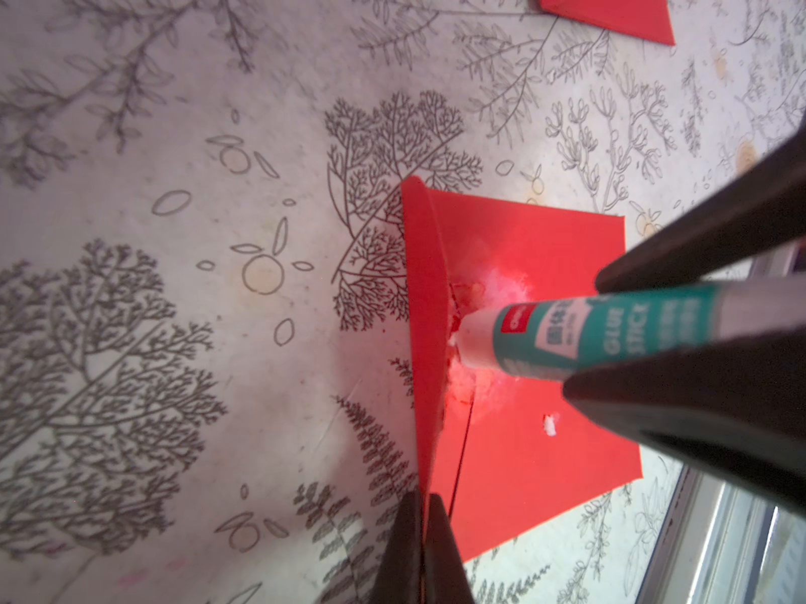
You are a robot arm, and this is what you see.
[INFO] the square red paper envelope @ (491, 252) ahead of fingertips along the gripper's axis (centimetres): 4.6
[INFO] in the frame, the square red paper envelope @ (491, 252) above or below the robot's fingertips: above
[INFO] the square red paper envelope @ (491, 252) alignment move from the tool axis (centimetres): right 2.0; up 5.4
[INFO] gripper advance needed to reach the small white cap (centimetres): 2.1
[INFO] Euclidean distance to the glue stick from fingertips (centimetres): 5.6
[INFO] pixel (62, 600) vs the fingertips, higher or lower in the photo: lower
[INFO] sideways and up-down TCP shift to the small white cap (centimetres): right 1.0; up 3.8
